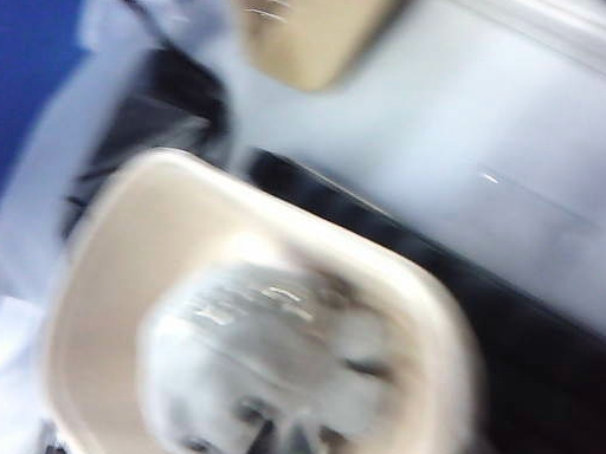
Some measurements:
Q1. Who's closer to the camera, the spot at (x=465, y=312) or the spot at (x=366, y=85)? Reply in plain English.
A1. It's the spot at (x=465, y=312).

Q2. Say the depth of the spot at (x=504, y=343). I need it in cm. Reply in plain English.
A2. Roughly 16.7 cm.

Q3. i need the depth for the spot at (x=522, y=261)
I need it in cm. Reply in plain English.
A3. The camera is 21.3 cm from the spot at (x=522, y=261).

